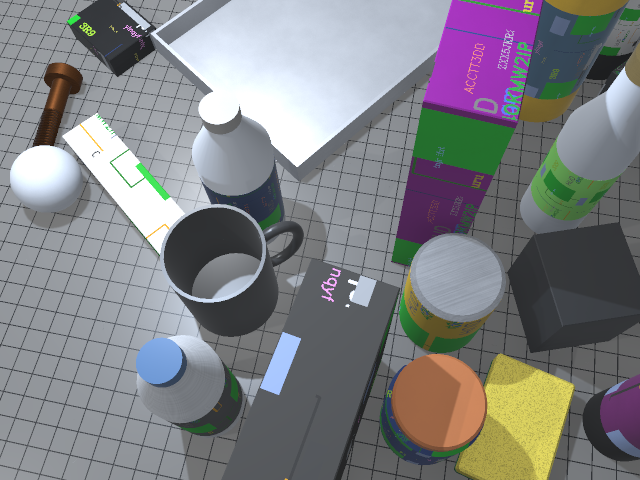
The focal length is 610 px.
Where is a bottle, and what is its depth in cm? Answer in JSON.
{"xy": [189, 385], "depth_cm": 41.5}
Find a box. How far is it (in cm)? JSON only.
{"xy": [114, 34], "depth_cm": 68.8}
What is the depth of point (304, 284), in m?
0.379
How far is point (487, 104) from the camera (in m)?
0.359
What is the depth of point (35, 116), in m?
0.682
